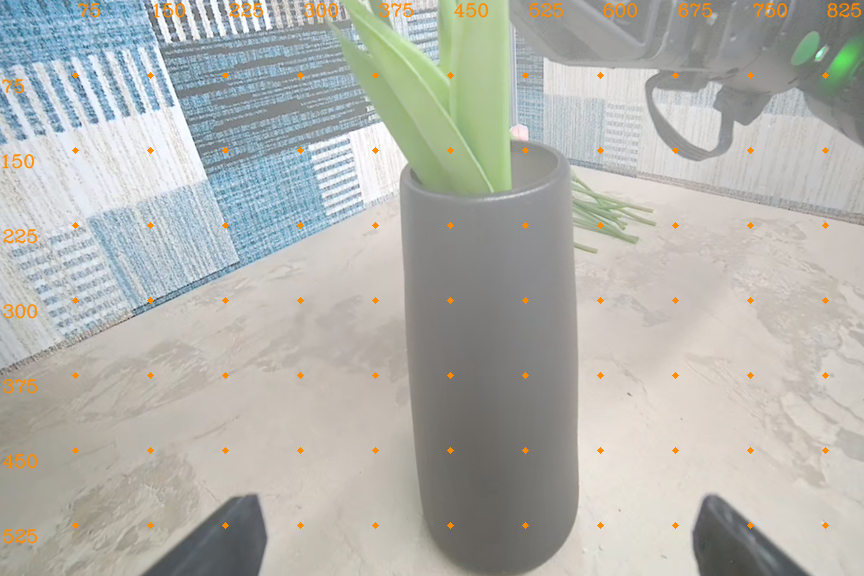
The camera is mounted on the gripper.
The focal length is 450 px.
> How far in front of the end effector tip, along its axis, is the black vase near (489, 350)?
0.089 meters
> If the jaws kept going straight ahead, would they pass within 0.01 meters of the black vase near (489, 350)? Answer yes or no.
no
